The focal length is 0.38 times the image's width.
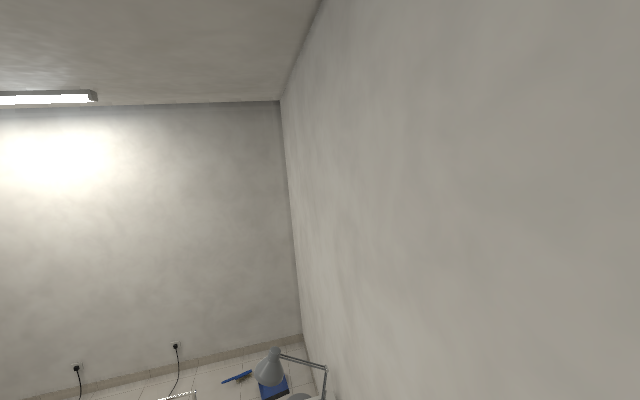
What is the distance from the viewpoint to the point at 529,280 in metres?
0.278

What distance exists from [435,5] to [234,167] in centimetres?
227.4

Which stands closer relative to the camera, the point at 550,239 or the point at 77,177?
the point at 550,239

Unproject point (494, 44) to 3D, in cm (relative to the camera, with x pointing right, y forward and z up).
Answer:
(19.5, 28.5, 17.4)

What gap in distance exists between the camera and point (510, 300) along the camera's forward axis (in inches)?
11.93

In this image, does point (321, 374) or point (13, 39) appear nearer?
point (13, 39)

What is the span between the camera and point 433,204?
0.419m

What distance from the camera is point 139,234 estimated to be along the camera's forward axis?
2323mm

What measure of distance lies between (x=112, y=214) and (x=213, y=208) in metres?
0.831

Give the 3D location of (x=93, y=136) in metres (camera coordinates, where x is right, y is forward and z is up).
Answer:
(-1.875, 2.116, 0.526)

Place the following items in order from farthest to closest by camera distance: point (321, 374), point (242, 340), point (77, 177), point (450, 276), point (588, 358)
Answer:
point (242, 340)
point (77, 177)
point (321, 374)
point (450, 276)
point (588, 358)

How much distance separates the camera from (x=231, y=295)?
262.3 centimetres

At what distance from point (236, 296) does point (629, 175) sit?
9.396 feet

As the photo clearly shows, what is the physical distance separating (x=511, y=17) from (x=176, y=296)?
2.967 meters

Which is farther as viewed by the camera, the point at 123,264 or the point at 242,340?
the point at 242,340

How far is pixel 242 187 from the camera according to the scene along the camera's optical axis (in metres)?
2.467

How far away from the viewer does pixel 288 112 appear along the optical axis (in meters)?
1.937

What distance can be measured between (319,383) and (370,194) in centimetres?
201.6

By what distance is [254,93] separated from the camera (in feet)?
6.791

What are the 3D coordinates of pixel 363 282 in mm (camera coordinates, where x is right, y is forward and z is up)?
(133, 783, -253)

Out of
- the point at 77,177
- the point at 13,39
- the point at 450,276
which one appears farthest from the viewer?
the point at 77,177

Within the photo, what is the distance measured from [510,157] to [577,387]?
23.2cm

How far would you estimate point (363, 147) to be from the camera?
665 mm
